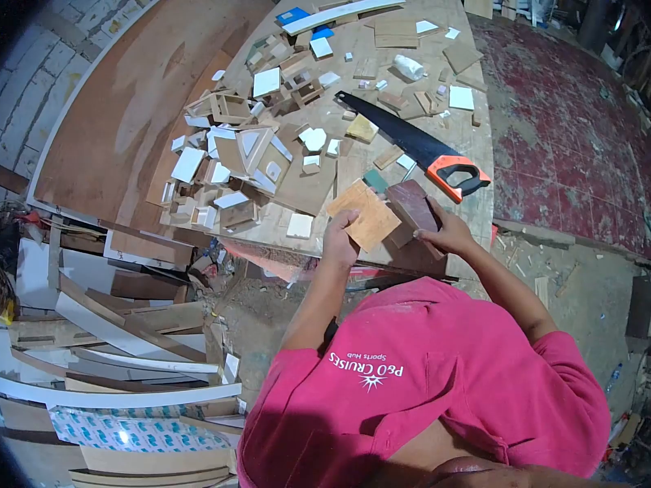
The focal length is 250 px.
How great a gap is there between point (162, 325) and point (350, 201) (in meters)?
1.485

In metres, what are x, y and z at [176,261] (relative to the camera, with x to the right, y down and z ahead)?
(-1.032, 0.111, 1.506)

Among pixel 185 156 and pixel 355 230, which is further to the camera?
pixel 185 156

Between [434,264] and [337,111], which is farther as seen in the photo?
[337,111]

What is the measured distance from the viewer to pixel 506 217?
1060 millimetres

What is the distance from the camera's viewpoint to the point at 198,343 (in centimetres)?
146.2

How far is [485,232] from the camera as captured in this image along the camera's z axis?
1.816ft

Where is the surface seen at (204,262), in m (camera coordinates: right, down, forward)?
(-0.852, 0.126, 1.616)

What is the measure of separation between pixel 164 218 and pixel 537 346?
45.87 inches

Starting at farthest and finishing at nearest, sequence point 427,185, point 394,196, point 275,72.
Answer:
point 275,72 → point 427,185 → point 394,196

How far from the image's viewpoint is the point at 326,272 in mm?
408

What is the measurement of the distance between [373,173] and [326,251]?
1.109 ft

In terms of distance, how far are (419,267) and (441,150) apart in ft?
1.111

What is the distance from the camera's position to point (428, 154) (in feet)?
2.041

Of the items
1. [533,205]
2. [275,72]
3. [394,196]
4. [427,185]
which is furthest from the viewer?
[533,205]

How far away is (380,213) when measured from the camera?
40.6 cm

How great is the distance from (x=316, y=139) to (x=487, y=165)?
49.3cm

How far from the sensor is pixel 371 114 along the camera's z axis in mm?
687

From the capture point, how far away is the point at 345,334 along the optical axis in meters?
0.294

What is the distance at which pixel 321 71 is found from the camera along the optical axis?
0.768m

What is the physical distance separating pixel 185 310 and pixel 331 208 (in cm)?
150.1

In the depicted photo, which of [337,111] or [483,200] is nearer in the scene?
[483,200]

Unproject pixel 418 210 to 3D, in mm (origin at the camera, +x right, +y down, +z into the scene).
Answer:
(199, -74, 510)
